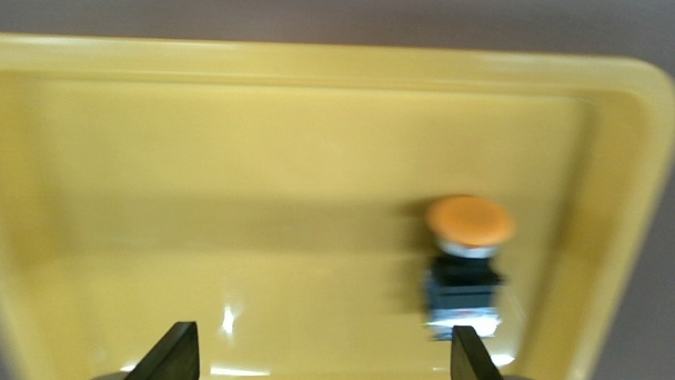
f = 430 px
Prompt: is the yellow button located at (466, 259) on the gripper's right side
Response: Yes.

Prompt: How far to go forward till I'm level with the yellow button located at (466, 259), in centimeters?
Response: 5.9 centimeters.

